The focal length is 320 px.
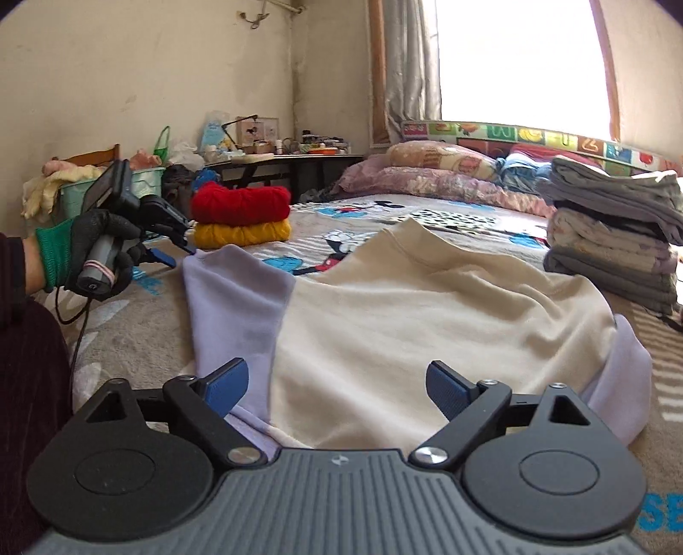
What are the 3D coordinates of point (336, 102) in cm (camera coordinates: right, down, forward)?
(-0.8, -131.7, 198.0)

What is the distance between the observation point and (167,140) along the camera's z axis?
4.183 feet

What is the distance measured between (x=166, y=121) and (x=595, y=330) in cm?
201.4

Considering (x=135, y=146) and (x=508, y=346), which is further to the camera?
(x=135, y=146)

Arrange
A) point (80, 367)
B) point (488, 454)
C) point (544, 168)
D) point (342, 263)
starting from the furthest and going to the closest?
1. point (544, 168)
2. point (342, 263)
3. point (80, 367)
4. point (488, 454)

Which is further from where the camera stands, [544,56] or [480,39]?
[480,39]

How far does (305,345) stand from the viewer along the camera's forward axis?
0.857ft

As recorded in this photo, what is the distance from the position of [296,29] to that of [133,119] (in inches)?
59.53

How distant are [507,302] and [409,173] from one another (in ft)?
3.964

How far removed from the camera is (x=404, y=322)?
296 millimetres

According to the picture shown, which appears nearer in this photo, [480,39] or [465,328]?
[465,328]

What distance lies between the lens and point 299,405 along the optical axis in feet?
0.647

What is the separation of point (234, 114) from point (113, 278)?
198.8 centimetres

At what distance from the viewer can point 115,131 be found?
124.7cm

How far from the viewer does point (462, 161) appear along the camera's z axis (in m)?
1.286

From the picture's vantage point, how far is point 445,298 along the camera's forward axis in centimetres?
34.1

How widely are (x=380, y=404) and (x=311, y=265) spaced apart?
304 millimetres

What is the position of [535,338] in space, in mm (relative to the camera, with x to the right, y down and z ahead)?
(185, 47, 254)

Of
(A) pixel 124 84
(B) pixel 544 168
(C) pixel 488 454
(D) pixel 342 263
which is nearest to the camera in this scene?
(C) pixel 488 454

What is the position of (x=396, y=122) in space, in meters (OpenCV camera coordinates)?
(0.350, -0.995, 1.701)

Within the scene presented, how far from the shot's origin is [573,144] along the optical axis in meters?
1.164

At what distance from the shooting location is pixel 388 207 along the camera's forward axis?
1.050 m

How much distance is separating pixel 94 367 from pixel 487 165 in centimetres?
147.8
